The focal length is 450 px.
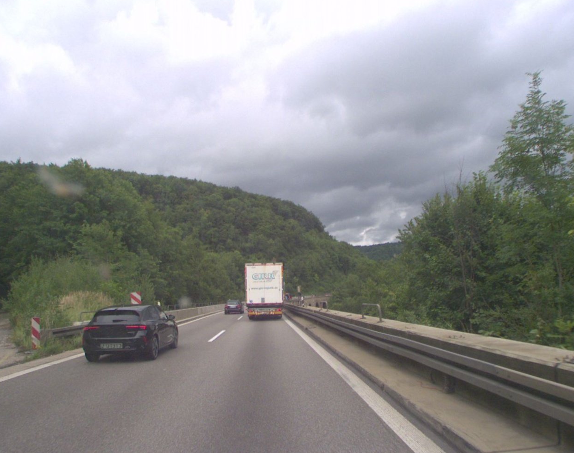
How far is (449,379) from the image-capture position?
5.90m

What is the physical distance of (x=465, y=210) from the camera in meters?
17.6

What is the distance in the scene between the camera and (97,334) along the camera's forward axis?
9447 mm

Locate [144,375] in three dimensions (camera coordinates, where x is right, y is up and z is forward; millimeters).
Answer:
(-3040, -3116, 9029)

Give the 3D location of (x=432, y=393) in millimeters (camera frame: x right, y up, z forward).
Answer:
(2022, -2315, 6160)

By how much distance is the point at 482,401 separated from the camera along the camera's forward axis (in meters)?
5.19

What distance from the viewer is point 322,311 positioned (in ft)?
69.0

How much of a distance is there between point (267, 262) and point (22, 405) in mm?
23054

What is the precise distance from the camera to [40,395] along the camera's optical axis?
708 centimetres

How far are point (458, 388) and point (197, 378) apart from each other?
5061mm

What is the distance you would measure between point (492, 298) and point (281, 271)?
16.0m

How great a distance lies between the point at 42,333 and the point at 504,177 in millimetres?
13903

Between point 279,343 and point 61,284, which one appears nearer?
point 279,343

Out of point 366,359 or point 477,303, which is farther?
point 477,303

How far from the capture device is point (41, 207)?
5298 cm

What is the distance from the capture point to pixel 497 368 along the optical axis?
4576mm

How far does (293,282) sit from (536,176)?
764 inches

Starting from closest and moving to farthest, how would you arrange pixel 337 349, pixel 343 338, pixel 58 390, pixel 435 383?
pixel 435 383, pixel 58 390, pixel 337 349, pixel 343 338

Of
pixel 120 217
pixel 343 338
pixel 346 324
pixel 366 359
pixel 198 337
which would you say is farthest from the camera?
pixel 120 217

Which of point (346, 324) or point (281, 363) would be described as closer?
point (281, 363)

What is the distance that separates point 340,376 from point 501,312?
8.54 metres

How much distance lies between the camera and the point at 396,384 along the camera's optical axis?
6907 millimetres

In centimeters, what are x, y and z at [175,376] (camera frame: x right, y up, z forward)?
(-230, -306, 879)
